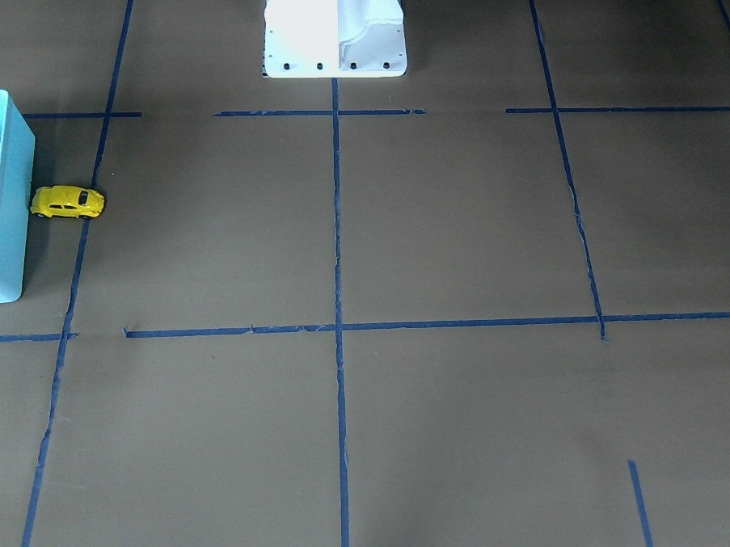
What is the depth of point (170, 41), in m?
1.05
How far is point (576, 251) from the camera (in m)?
0.90
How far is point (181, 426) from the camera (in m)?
0.77
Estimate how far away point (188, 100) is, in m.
0.99
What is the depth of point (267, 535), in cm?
72.0
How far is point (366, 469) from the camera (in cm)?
75.3
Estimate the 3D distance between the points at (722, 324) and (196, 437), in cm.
79.9
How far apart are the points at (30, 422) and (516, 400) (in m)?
0.68
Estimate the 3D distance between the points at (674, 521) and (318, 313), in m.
0.56
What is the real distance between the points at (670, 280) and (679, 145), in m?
0.28
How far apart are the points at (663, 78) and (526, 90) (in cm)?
27.1
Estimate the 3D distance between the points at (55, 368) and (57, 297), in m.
0.11
